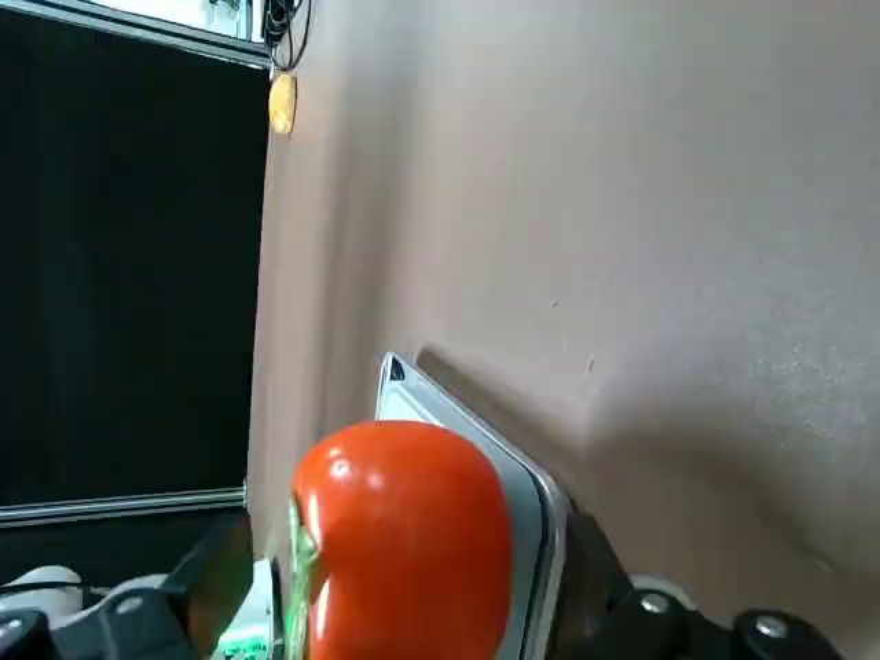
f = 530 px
Centering the claw on the tomato @ (x=399, y=545) means moving it 3 mm left and 0 mm down.
